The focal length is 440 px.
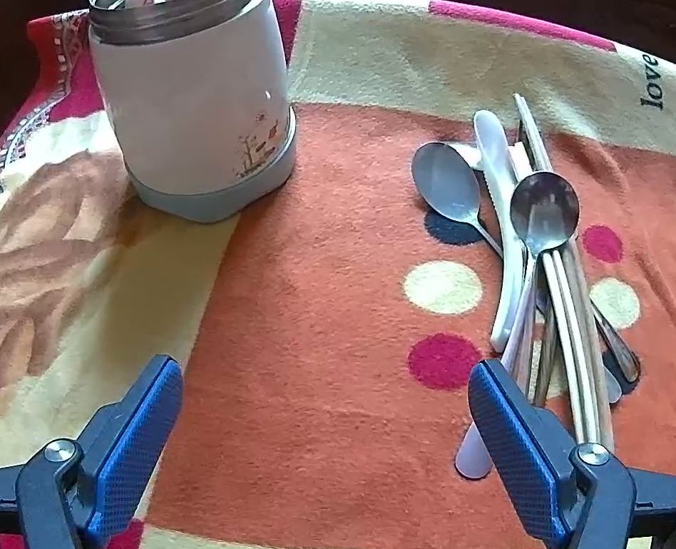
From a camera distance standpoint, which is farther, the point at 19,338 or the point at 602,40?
the point at 602,40

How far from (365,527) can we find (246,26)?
22.1 centimetres

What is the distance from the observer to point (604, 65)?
0.273 meters

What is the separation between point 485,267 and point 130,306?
0.190 m

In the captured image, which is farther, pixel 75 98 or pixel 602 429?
pixel 75 98

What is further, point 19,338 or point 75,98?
point 75,98

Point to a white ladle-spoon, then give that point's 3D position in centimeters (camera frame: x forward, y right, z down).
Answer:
(501,187), at (23.2, 9.2, -4.8)

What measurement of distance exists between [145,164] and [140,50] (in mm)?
70

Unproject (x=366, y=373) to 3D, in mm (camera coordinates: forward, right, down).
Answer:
(200, 13, 46)

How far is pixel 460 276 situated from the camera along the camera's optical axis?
0.227 metres

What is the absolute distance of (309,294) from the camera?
0.220 m

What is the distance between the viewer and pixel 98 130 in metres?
0.280

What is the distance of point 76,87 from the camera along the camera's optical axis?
1.011 feet

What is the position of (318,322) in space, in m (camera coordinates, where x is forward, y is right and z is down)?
(0.212, -0.009, 0.023)

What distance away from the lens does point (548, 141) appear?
0.909ft

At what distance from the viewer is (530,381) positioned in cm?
19.8

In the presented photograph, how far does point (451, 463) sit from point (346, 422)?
5.1 cm

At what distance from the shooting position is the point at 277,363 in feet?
0.660
